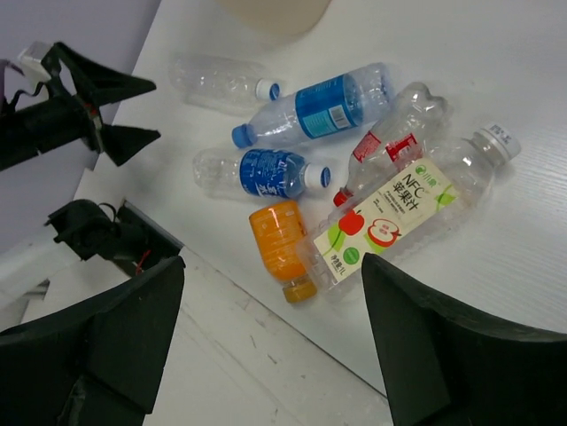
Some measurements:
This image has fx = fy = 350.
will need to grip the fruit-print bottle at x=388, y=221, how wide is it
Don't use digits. Three inches.
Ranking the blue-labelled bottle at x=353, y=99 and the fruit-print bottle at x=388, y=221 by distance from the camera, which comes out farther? The blue-labelled bottle.
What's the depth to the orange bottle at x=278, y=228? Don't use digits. Sixteen inches.
